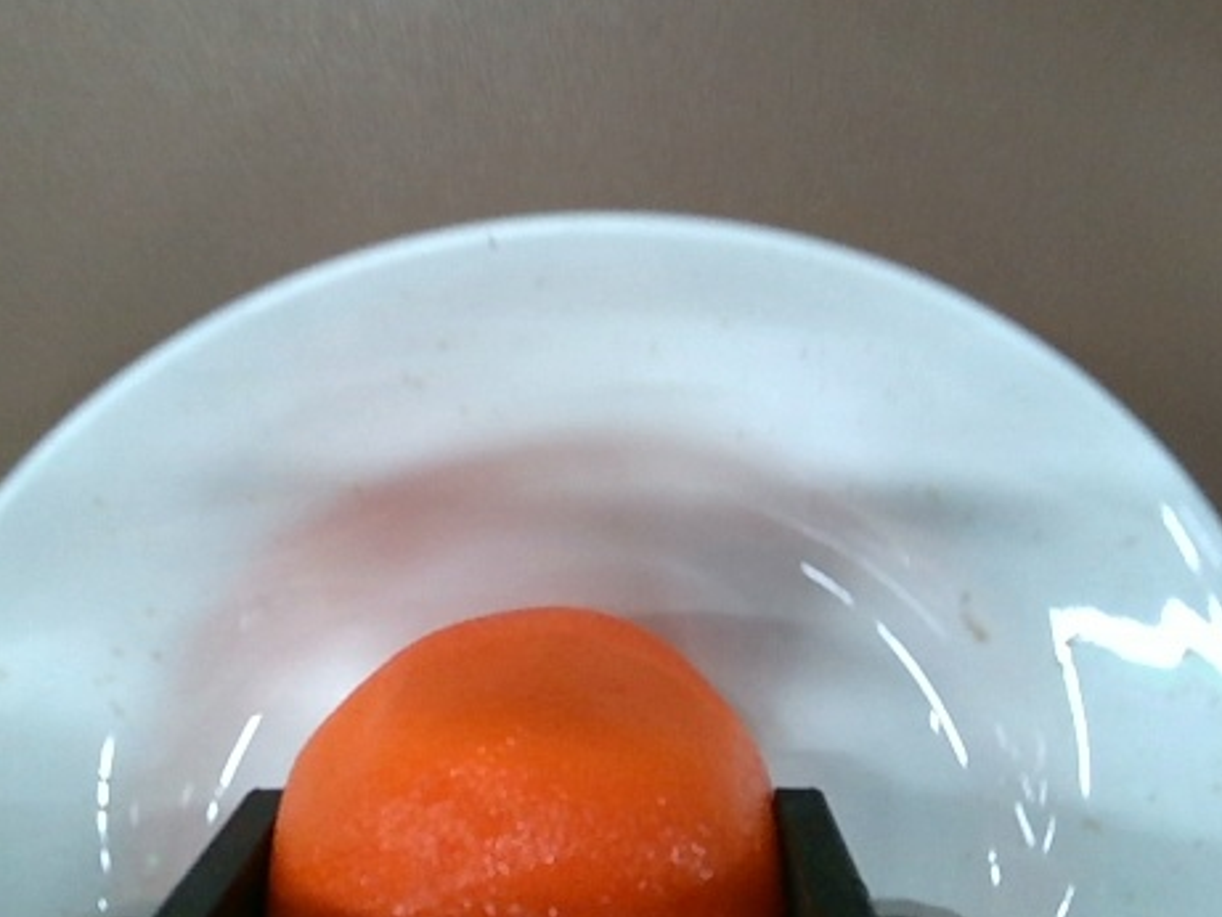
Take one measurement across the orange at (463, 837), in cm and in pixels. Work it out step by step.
Real size ≈ 6.6 cm
Endpoints: (274, 837), (775, 837)
Size in pixels = 775 − 274 = 501 px
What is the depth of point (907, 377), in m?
0.143
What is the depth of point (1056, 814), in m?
0.166
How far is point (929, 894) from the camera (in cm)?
17.8
